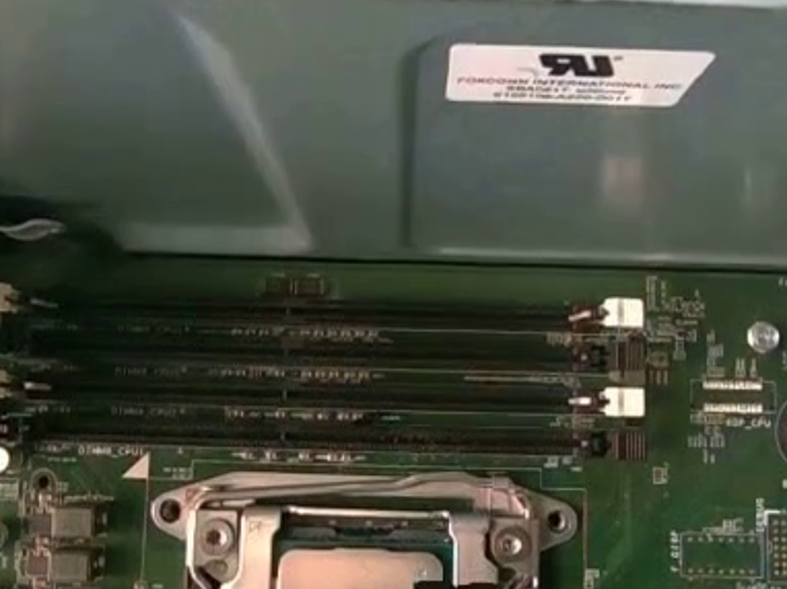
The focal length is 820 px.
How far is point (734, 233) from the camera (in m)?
0.174
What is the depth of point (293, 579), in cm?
18.9
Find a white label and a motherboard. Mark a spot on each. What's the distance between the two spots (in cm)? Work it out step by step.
White label: pixel (499, 75), depth ≈ 10.0 cm
Motherboard: pixel (73, 493), depth ≈ 19.9 cm
Difference across the image ≈ 11.9 cm
Depth difference = 19.9 - 10.0 = 9.9 cm
Straight-line distance = √(difference across the image² + depth difference²) = √(11.9² + 9.9²) = 15.5 cm
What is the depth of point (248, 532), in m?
0.192
